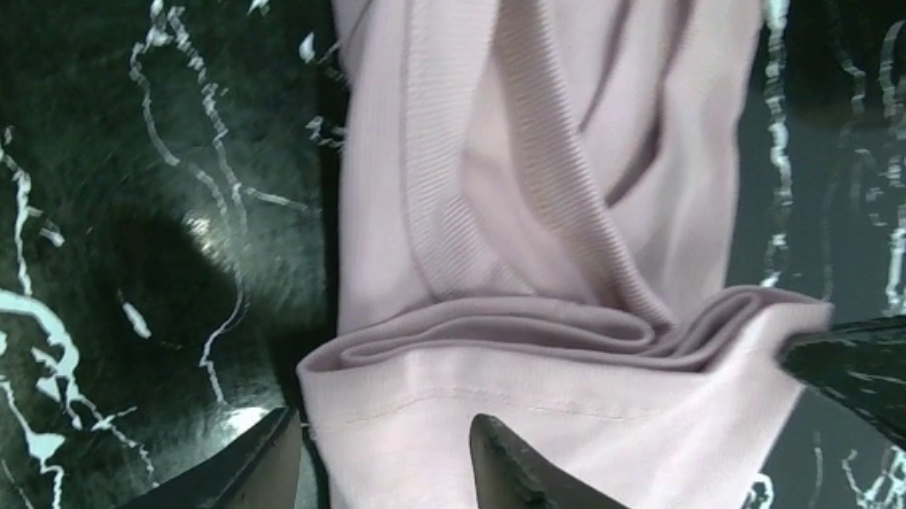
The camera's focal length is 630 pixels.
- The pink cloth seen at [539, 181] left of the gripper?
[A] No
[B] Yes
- A
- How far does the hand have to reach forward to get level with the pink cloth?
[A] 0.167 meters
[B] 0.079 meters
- B
